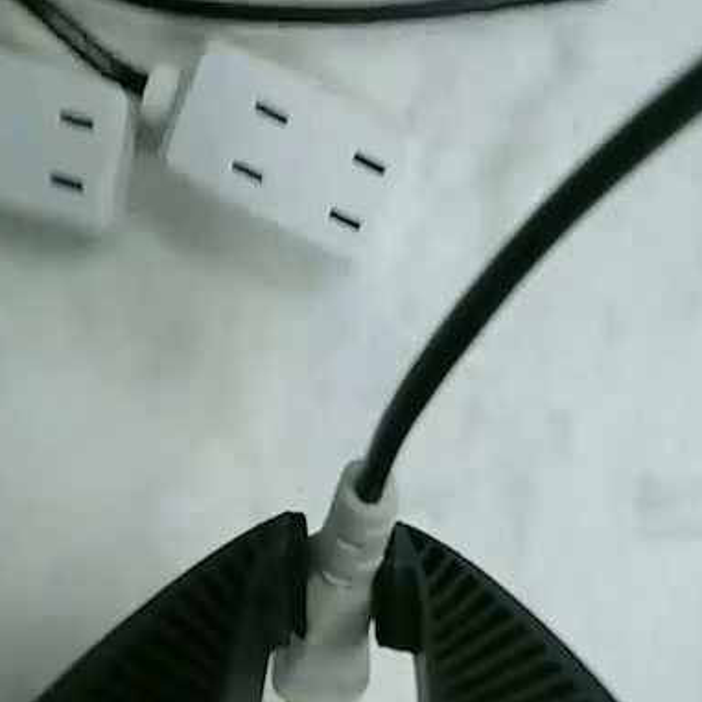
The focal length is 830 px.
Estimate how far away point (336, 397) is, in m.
0.205
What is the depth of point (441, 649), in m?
0.105
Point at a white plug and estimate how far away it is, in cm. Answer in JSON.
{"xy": [295, 153], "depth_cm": 16.9}
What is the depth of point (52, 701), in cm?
9.1
